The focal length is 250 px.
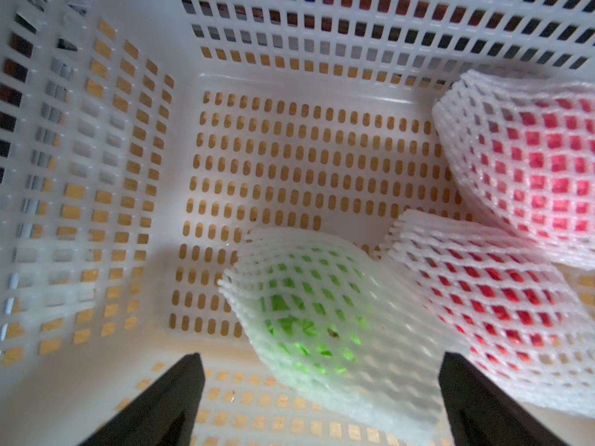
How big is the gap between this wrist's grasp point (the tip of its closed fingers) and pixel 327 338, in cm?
2.0

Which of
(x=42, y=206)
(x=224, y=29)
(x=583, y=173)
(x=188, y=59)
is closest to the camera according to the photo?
(x=583, y=173)

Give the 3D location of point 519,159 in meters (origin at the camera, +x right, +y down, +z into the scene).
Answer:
(0.117, -0.031, 0.122)

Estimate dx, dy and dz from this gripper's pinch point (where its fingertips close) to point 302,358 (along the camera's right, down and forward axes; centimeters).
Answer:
(-0.5, 0.6, 1.9)

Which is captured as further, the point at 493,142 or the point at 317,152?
the point at 317,152

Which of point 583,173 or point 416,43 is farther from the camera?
point 416,43

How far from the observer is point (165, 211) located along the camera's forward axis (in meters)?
0.189

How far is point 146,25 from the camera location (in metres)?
0.152

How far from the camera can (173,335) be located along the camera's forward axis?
185mm

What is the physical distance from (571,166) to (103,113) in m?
0.245

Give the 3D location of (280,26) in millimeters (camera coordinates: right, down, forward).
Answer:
(-9, -108, 149)

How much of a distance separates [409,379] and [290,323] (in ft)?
0.188

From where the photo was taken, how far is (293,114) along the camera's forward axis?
191 mm

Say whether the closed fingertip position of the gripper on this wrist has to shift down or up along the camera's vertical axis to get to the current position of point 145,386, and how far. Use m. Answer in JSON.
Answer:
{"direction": "down", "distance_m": 0.041}

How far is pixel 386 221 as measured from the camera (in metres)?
0.182

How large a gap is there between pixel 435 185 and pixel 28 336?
25.2 cm

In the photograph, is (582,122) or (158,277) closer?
(582,122)

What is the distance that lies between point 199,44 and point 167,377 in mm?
178

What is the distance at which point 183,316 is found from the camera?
0.186 meters

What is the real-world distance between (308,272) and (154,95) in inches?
6.03

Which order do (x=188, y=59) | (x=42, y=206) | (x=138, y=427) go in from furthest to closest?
(x=188, y=59) → (x=42, y=206) → (x=138, y=427)

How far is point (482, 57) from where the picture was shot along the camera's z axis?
146mm

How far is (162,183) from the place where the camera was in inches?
7.45

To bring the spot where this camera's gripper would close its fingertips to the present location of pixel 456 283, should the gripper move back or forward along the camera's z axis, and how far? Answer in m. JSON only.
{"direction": "forward", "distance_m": 0.026}

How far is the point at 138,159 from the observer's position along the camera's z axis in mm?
173

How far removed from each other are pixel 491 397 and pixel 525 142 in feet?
0.382

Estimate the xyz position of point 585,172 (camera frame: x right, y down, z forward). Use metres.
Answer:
(0.137, -0.023, 0.108)
